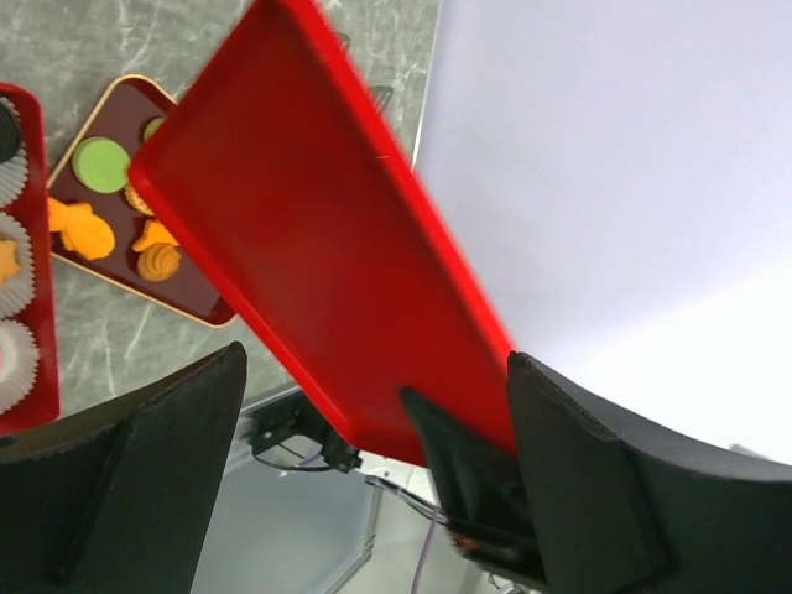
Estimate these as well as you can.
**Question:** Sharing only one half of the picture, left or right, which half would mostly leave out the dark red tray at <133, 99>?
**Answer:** right

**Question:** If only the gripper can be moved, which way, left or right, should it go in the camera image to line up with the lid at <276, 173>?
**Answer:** left

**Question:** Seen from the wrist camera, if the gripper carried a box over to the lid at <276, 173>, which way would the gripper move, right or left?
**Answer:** left

